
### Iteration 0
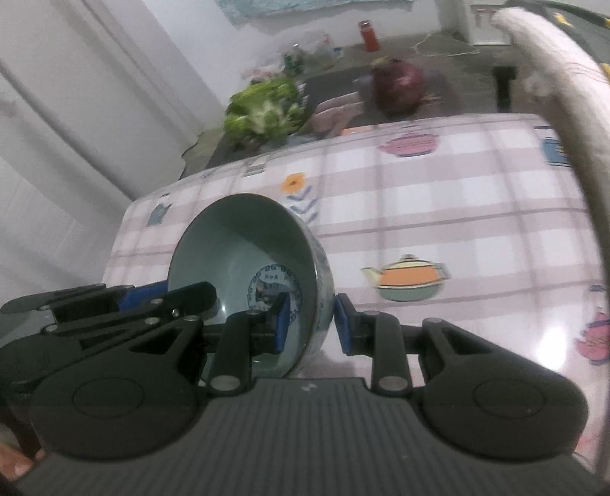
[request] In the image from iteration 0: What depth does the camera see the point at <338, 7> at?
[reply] The distance from the camera to the point at <338, 7> is 135.3 centimetres.

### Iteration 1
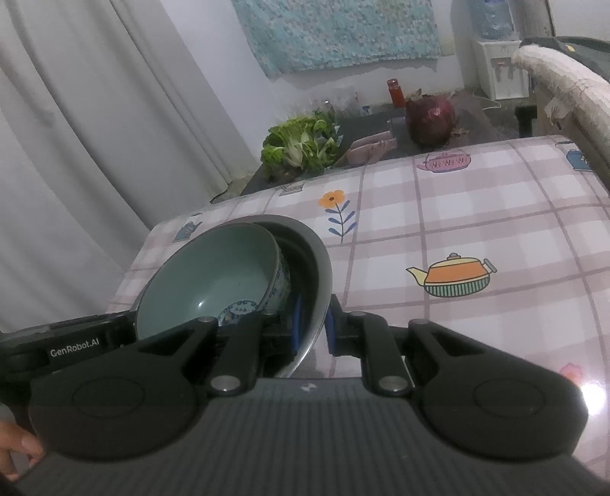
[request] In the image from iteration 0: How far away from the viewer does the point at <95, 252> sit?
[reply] The camera sees the point at <95, 252> at a depth of 107.2 centimetres.
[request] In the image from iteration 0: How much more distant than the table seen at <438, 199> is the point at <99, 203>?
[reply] Relative to the table seen at <438, 199>, the point at <99, 203> is further back by 82.3 centimetres.
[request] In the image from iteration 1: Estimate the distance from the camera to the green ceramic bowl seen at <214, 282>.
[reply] Relative to the camera, the green ceramic bowl seen at <214, 282> sits at a depth of 20.2 centimetres.
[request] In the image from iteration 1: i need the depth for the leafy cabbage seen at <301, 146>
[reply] The image puts the leafy cabbage seen at <301, 146> at a depth of 54.0 centimetres.
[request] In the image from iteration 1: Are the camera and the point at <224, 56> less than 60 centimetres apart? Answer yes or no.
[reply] No.
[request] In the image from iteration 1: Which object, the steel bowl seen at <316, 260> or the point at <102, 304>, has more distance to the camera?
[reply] Seen from the camera, of the steel bowl seen at <316, 260> and the point at <102, 304> the further one is the point at <102, 304>.
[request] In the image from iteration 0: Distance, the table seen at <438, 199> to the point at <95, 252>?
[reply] The straight-line distance between the table seen at <438, 199> and the point at <95, 252> is 141.3 centimetres.
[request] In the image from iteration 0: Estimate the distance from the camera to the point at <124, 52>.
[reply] Seen from the camera, the point at <124, 52> lies at a depth of 108.5 centimetres.
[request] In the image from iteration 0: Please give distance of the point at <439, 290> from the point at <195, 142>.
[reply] The distance separating the point at <439, 290> and the point at <195, 142> is roughly 175.8 centimetres.
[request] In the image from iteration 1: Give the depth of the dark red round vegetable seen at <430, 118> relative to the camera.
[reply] In camera coordinates, the dark red round vegetable seen at <430, 118> has a depth of 41.4 centimetres.
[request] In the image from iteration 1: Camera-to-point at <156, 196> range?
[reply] From the lens, the point at <156, 196> is about 135.4 centimetres away.
